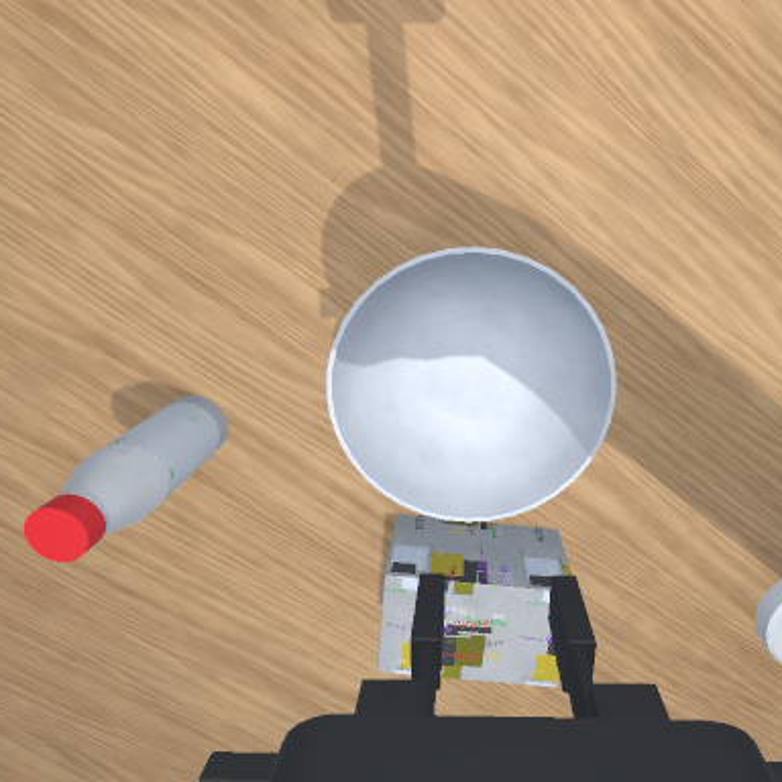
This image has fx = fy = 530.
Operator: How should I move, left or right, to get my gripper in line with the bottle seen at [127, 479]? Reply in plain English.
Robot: To line up with the bottle seen at [127, 479], the gripper must shift left.
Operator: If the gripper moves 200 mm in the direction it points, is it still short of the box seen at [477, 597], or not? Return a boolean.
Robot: false
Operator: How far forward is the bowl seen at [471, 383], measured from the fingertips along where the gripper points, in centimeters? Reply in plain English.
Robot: Moving straight along its axis, the tool tip reaches the level of the bowl seen at [471, 383] after 23.0 cm.
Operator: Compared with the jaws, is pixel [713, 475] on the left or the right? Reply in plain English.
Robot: Relative to the end effector, pixel [713, 475] falls on the right.
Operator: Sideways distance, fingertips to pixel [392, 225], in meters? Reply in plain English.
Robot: The left/right gap between the gripper fingers and pixel [392, 225] measures 0.058 m left.
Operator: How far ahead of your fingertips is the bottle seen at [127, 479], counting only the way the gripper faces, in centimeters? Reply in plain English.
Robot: Depth-wise, along the approach, the bottle seen at [127, 479] lies in front of the fingers by 12.5 cm.
